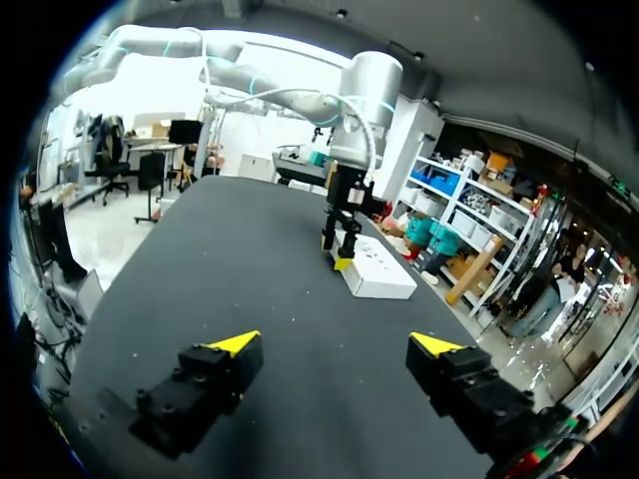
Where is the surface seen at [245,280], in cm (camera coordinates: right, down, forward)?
(-14.3, 4.1, 31.5)

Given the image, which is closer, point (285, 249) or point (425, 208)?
point (285, 249)

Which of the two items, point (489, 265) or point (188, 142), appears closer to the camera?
point (188, 142)

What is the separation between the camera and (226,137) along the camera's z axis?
7.924 feet

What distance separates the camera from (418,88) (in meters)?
2.62

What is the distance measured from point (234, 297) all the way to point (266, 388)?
14.3 centimetres

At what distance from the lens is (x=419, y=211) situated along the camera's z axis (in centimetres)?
304.5

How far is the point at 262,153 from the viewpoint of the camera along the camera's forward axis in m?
2.75

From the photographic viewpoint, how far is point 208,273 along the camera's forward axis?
0.29 metres

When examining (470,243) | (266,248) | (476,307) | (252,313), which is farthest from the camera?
(470,243)

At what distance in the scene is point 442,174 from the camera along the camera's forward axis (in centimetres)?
297.6

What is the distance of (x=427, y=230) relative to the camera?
2.68m

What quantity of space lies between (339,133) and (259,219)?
0.32 metres

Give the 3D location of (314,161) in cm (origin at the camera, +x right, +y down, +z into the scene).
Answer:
(-22.5, -107.7, 220.6)

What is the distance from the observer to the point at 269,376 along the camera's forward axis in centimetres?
19.6

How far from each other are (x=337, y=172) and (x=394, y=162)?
355.2cm

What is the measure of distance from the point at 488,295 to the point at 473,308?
0.807ft

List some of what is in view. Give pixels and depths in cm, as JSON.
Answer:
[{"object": "distant box", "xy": [376, 276], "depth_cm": 39.1}]
